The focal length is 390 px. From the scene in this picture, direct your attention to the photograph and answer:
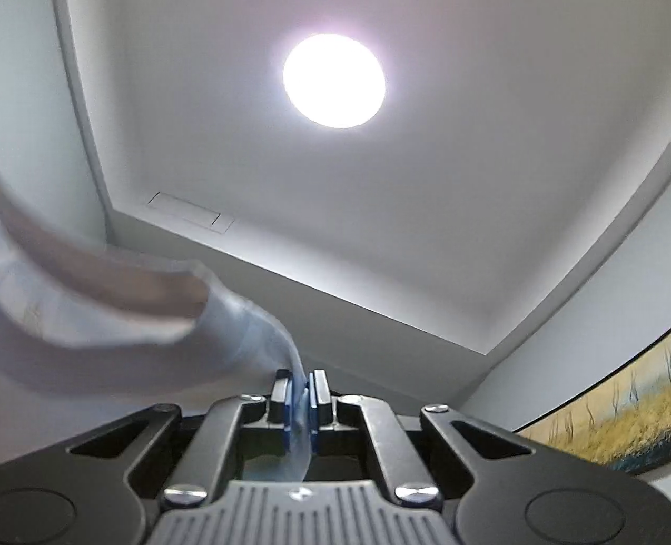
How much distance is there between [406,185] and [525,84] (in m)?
0.81

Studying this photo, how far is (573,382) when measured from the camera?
4.287 feet

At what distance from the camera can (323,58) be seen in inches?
65.30

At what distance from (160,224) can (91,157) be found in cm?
67.0

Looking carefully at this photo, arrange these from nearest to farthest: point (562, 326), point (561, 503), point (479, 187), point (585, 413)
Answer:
1. point (561, 503)
2. point (585, 413)
3. point (562, 326)
4. point (479, 187)

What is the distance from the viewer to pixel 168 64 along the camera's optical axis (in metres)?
1.87

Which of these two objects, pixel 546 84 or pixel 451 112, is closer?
pixel 546 84

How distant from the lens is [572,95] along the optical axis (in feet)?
4.45

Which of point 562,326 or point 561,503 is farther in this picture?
point 562,326

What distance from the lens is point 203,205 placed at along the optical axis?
8.212ft

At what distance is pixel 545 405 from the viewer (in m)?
1.44

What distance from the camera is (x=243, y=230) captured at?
243.6 centimetres

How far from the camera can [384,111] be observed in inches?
68.79

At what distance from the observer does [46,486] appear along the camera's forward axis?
46mm

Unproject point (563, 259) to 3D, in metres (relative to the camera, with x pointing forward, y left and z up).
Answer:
(1.704, -1.122, 0.073)

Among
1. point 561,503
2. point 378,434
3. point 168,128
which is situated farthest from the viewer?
point 168,128

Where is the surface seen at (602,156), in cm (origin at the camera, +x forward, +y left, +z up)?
(146.7, -125.3, 54.6)

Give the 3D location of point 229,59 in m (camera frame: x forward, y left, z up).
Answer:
(1.779, 0.526, 1.112)

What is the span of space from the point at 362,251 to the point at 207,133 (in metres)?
1.16

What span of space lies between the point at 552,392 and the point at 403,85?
148.6 centimetres

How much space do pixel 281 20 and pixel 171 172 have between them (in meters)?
1.29

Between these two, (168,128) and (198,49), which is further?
(168,128)

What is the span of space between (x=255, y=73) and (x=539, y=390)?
6.708 feet
